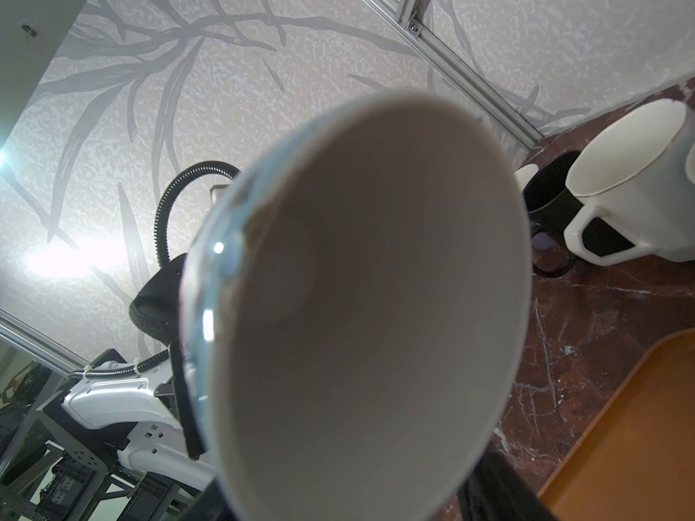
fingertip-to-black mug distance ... 0.311 metres
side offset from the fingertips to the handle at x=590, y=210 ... 0.192 metres right
